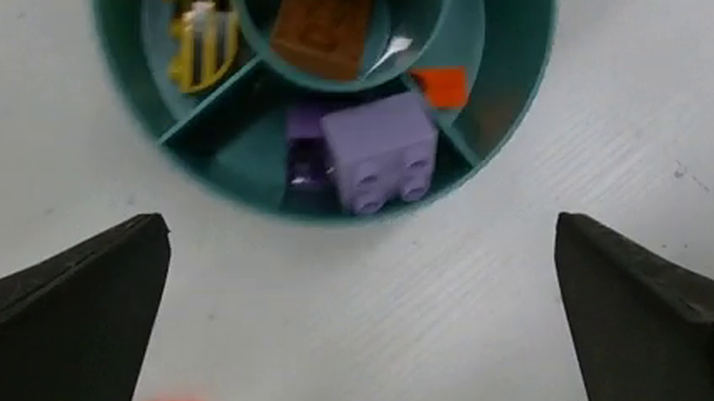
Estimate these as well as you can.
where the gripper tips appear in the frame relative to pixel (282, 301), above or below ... above
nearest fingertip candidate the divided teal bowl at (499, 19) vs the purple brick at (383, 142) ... the purple brick
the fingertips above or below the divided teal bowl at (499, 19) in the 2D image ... below
